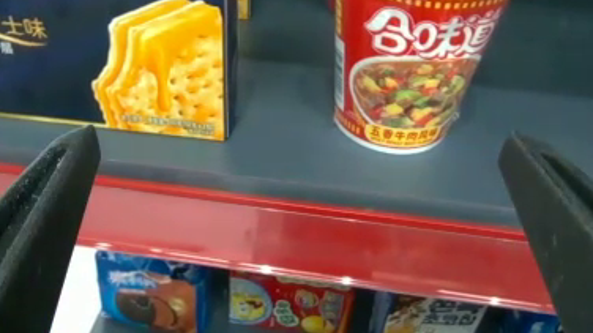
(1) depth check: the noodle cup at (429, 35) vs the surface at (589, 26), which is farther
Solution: surface at (589, 26)
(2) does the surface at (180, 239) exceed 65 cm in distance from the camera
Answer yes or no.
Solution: no
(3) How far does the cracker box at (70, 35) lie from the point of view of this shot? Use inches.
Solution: 12.4
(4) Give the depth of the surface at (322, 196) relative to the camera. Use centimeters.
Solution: 31.1
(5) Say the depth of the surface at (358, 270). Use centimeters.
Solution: 32.0
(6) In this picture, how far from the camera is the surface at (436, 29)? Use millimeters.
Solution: 281
